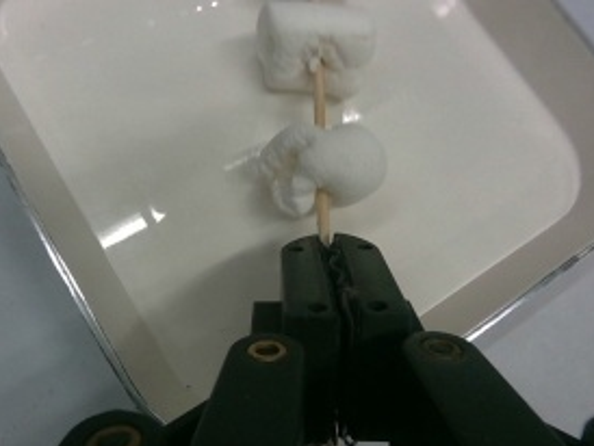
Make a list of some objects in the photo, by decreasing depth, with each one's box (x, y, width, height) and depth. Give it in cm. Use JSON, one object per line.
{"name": "white marshmallow", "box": [258, 2, 117, 95], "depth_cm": 11.9}
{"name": "white marshmallow", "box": [258, 123, 128, 94], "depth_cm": 10.5}

